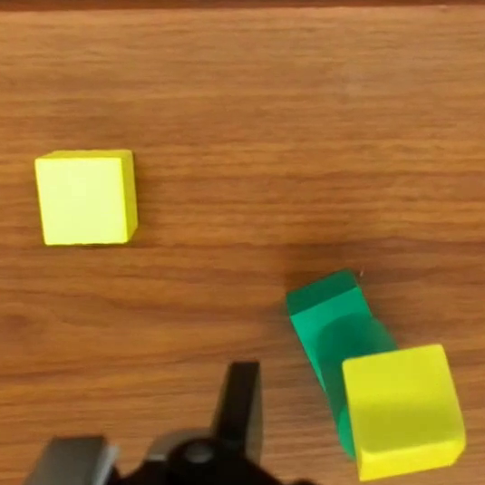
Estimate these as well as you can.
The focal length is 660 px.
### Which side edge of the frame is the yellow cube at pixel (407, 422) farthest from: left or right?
left

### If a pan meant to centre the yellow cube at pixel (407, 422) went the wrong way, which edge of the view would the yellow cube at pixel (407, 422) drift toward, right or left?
right

